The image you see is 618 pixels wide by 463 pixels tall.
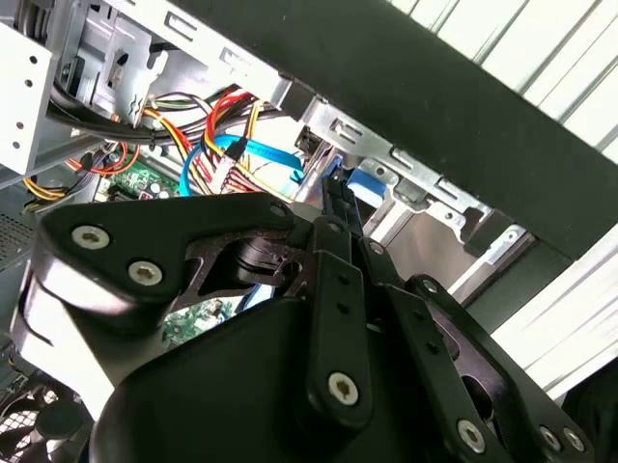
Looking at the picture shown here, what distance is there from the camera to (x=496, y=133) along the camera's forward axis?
0.131m

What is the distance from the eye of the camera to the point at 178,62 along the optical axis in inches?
11.53

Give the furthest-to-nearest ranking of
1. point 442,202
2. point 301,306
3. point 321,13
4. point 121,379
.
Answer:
point 442,202 → point 321,13 → point 301,306 → point 121,379

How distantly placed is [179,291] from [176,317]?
13.85 inches

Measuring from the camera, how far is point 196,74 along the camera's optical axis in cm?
29.6

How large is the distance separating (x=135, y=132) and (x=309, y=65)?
18.0 cm

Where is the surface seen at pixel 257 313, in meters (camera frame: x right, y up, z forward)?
(-0.011, -0.018, 0.082)

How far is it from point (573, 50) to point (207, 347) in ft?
1.049

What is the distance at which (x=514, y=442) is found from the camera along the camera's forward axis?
83mm

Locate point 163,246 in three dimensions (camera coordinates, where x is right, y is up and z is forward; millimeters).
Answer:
(-30, -3, 79)

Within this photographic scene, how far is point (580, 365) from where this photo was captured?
38.4 centimetres

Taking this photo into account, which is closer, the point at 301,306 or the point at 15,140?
the point at 301,306

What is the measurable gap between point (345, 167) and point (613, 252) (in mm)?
304

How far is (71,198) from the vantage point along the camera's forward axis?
1.164ft

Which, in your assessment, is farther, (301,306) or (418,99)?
(418,99)

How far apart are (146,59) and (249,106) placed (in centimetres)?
7.5

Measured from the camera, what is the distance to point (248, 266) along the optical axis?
11.0 cm

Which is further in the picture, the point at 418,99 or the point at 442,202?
the point at 442,202

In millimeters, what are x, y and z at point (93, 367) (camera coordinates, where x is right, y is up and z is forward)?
(-37, -24, 65)

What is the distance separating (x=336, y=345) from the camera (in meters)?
0.072

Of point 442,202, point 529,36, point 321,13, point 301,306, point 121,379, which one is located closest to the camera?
point 121,379

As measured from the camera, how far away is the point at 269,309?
0.278 ft

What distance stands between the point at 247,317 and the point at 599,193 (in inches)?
5.27
